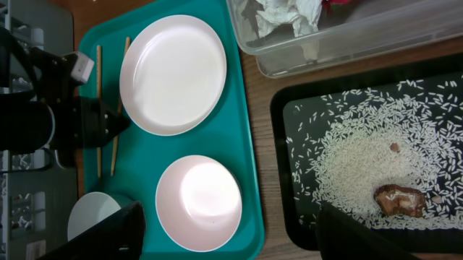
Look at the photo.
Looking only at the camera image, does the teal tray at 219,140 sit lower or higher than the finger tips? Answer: Higher
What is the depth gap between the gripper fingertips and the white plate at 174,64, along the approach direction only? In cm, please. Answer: 30.7 cm
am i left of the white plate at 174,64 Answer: No
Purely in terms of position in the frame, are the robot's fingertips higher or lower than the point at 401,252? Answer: Higher
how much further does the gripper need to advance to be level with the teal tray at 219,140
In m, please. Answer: 0.231 m
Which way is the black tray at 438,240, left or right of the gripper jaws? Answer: Right
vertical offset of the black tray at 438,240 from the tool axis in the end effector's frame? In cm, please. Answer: Down by 14.0 cm
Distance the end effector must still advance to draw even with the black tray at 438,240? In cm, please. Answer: 10.6 cm
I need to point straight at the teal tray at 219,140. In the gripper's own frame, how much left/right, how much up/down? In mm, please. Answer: Left by 16 mm, down by 85 mm
